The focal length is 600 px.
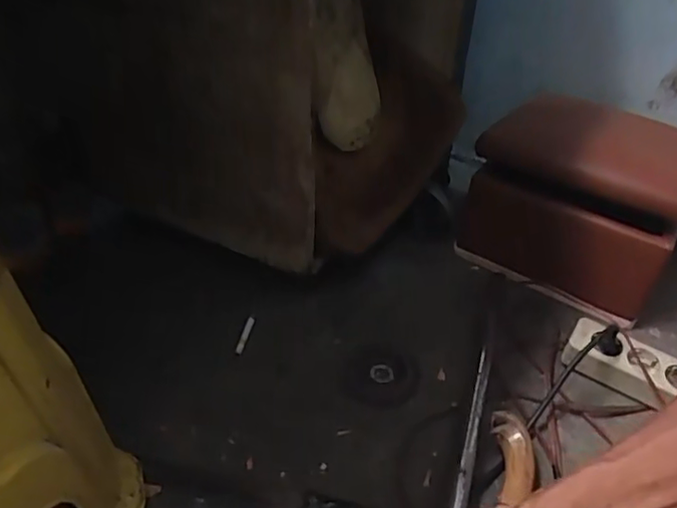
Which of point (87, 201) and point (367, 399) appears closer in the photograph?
point (367, 399)

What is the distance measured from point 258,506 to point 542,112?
0.660 m

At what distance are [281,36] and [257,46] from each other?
0.087 ft

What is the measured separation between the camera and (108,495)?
51.9 cm

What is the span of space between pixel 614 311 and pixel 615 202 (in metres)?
0.153

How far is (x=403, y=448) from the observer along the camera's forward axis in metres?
0.644

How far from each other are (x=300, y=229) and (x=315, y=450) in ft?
0.818

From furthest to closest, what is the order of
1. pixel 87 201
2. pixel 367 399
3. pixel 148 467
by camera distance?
pixel 87 201
pixel 367 399
pixel 148 467

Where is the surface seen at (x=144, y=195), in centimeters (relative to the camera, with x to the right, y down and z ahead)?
(-24.8, -7.5, 78.0)

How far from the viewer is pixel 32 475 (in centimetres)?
42.6

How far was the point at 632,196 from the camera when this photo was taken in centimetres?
77.7

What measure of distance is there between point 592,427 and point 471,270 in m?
0.282

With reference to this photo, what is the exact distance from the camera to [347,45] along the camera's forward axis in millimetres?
821

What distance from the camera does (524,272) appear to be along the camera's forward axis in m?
0.815

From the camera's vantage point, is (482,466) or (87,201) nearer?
(482,466)

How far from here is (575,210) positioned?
0.755m

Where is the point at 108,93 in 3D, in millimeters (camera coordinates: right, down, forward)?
(-256, -179, 681)

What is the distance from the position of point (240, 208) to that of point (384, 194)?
24.5 centimetres

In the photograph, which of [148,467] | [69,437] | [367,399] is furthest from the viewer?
[367,399]

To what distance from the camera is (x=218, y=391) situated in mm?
684

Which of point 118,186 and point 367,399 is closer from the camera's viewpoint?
point 367,399

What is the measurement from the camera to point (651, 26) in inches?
36.80

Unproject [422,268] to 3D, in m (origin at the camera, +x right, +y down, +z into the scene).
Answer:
(0.121, 0.021, 0.864)
